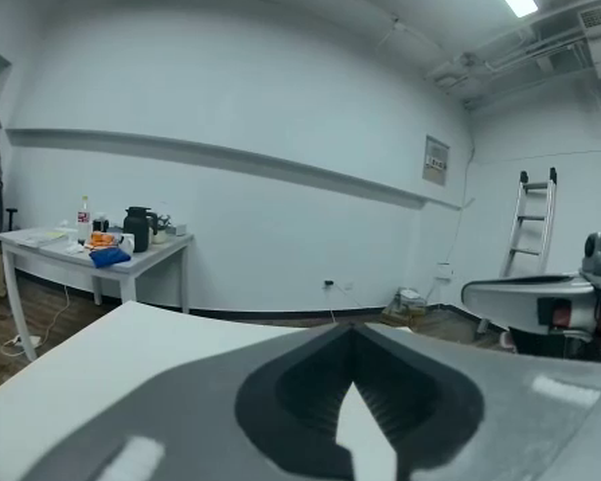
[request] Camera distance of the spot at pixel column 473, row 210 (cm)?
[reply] 186 centimeters.
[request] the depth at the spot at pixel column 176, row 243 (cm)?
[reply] 130 centimeters.
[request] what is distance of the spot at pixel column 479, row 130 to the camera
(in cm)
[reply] 171 centimeters.
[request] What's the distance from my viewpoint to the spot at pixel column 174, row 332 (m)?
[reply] 0.43 meters.
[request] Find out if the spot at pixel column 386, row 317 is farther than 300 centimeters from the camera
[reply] No.
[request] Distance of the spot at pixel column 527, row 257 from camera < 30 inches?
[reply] No.
